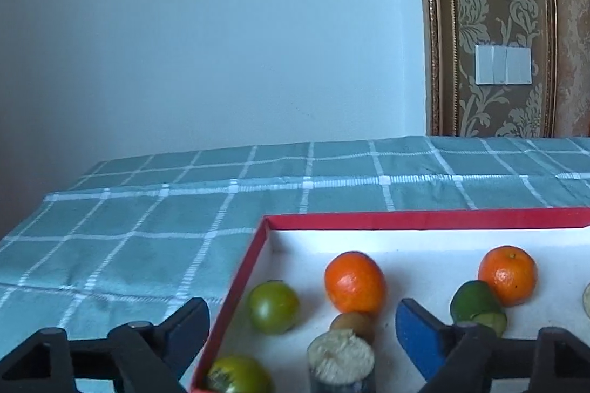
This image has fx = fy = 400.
Input: Is the dark green fruit seen at (x=275, y=304) small enough across to fit a 7 centimetres opening? True or false?
Output: true
Input: Along the viewing direction, how far away is the dark green fruit seen at (x=275, y=304)? Give it in cm.
Output: The camera is 23.9 centimetres from the dark green fruit seen at (x=275, y=304).
